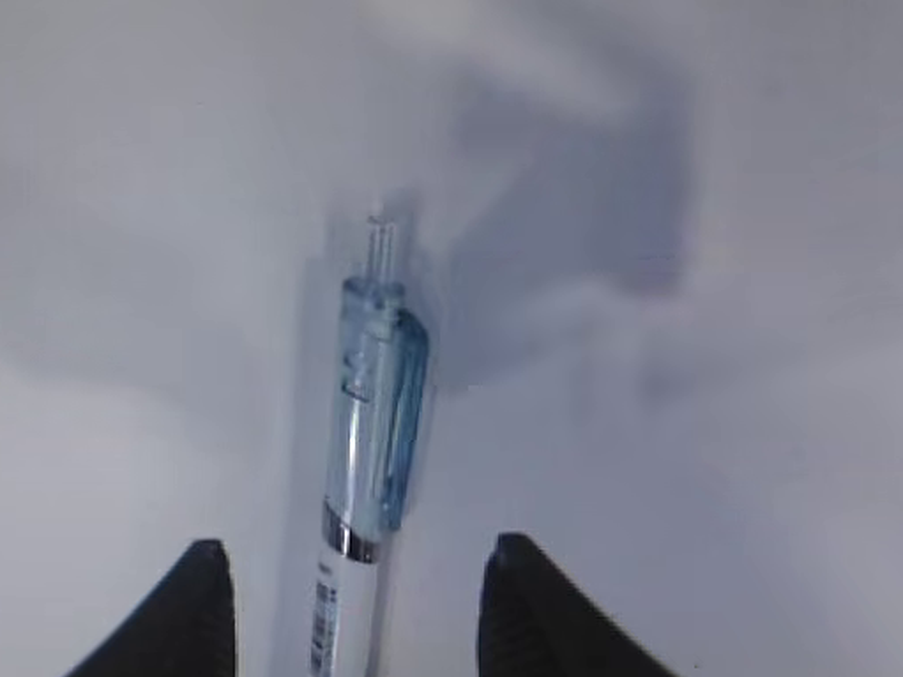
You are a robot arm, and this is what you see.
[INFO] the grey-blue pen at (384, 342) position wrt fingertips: right by 0.7 cm, up by 1.8 cm and forward by 3.8 cm
